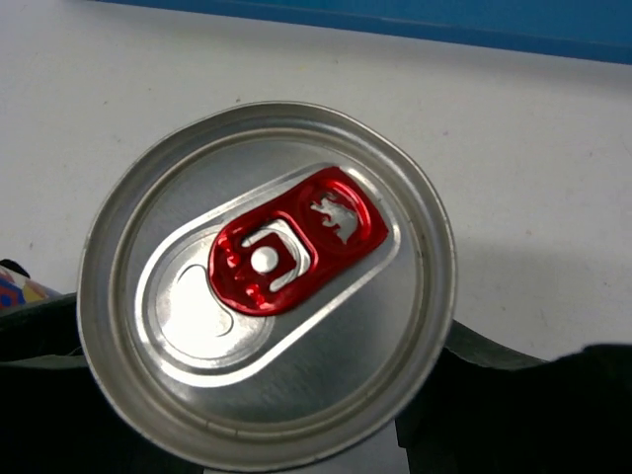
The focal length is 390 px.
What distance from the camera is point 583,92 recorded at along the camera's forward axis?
21.1cm

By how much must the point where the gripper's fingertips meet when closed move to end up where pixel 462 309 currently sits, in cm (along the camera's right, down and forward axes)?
(6.9, 1.6, 2.8)

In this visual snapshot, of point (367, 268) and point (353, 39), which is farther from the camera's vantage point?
point (353, 39)

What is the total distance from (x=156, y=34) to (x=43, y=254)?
0.531ft

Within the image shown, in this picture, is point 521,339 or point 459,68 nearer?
point 521,339

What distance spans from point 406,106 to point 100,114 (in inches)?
7.46

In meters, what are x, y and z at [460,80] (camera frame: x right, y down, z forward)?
(0.079, -0.089, 0.222)

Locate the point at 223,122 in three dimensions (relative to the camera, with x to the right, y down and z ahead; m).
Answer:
(-0.022, -0.025, 0.086)

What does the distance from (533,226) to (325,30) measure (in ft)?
0.568

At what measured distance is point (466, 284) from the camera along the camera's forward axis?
18.1 centimetres

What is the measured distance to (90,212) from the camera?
0.217m

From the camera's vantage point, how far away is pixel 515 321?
0.173m

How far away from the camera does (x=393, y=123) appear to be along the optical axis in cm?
21.7

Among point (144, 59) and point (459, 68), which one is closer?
point (459, 68)

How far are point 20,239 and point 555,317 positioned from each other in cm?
28.0

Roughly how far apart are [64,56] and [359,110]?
211mm

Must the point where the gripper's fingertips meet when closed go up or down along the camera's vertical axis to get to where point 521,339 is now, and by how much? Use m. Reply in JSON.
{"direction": "down", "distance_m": 0.028}

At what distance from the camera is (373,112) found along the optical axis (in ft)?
0.725

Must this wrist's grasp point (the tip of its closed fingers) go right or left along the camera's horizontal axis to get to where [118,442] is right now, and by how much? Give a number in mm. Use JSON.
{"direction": "left", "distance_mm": 22}

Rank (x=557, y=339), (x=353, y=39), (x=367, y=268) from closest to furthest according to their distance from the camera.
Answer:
(x=367, y=268), (x=557, y=339), (x=353, y=39)

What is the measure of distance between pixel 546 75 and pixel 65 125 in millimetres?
291

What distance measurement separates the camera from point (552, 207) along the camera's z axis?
0.623 feet

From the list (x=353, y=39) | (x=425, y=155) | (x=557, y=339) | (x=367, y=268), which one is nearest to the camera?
(x=367, y=268)

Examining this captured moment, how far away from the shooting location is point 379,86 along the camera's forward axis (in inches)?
8.93

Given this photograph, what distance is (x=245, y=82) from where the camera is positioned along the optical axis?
0.783 ft

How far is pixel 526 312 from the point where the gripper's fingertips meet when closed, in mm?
101

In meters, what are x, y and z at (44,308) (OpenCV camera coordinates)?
(-0.088, 0.023, 0.121)
